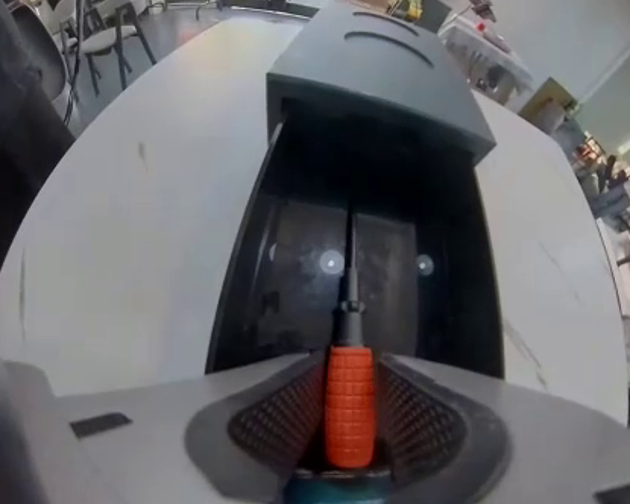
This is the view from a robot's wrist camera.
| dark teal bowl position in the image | not in frame |
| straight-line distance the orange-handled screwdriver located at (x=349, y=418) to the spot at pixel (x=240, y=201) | 16 cm |
